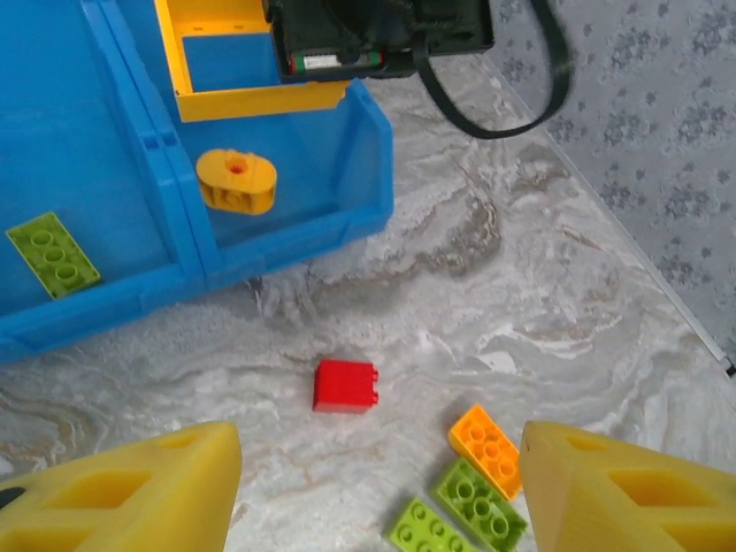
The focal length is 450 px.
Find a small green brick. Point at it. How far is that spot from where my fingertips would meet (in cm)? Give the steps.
Where the fingertips would meet: pixel (380, 446), depth: about 9.3 cm
Small green brick: pixel (474, 503), depth: about 30.7 cm
Forward = object depth - fingertip depth = 30.7 - 9.3 = 21.4 cm
Right of the fingertips: about 6.8 cm
Down from the fingertips: about 12.0 cm
Total distance = sqrt(forward^2 + right^2 + down^2) = sqrt(21.4^2 + 6.8^2 + 12.0^2) = 25.5 cm
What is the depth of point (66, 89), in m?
0.373
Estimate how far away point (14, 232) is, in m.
0.307
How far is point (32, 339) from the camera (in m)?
0.267
